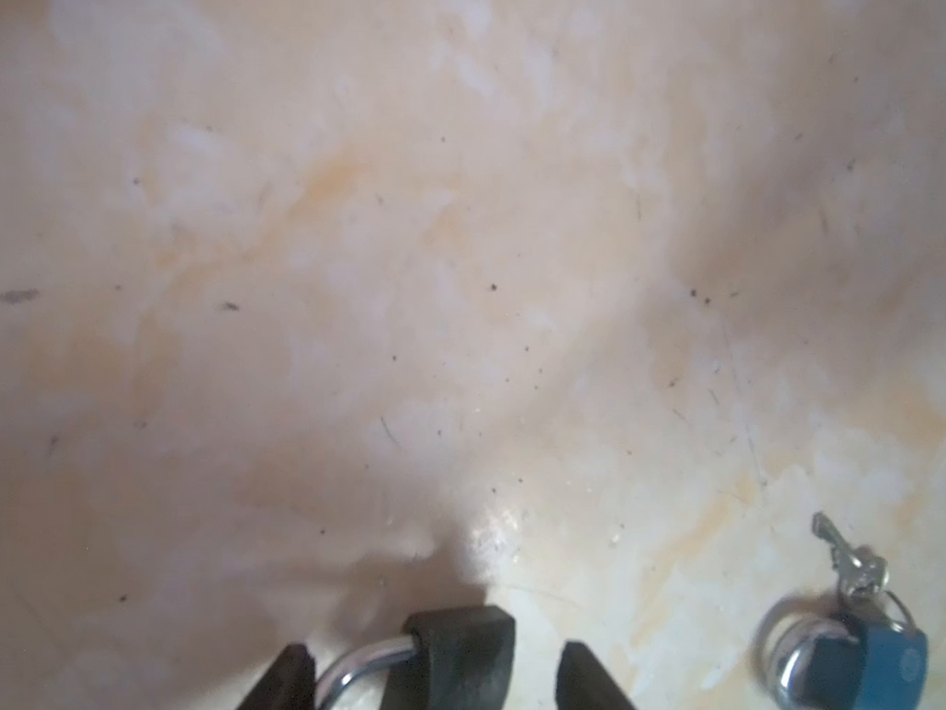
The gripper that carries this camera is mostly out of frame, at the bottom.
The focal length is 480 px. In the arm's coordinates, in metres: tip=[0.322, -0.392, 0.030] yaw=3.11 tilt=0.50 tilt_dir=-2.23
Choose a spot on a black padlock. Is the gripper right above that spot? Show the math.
Black padlock: pixel (452, 688)
Where the gripper would land: (428, 674)
Error right in the picture: about 0.005 m
Error up in the picture: about -0.004 m
Picture right, in the arm's axes = (cos(yaw), sin(yaw)) = (cos(3.11), sin(3.11)) = (-1.000, 0.032)
Picture up, in the arm's axes = (-sin(yaw), cos(yaw)) = (-0.032, -1.000)
Move = error right * picture right + error up * picture up = 0.005 * (-1.000, 0.032) + (-0.004) * (-0.032, -1.000) = (-0.005, 0.004) m
Goal = tip + move = (0.322, -0.392) + (-0.005, 0.004) = (0.317, -0.388) m
Length of the move = sqrt((-0.005)^2 + 0.004^2) = 0.006 m
Lined up (within 0.02 m)? 0.006 < 0.02, so yes
